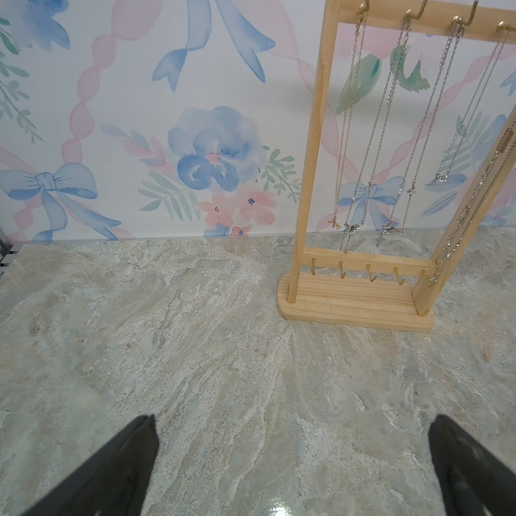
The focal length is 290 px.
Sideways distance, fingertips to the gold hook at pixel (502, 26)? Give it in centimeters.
Approximately 17.4 centimeters right.
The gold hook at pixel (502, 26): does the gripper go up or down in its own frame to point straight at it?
The gripper should go up.
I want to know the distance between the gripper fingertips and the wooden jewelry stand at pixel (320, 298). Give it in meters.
The gap is 0.369 meters.
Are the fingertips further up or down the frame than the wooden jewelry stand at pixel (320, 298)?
In the frame, the fingertips appear further down.
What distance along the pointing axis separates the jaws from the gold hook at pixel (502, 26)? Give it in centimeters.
Close to 23.5 centimeters.
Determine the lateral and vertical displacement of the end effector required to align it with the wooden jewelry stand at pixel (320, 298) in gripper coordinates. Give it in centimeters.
It's 4.4 centimeters right and 16.8 centimeters down.
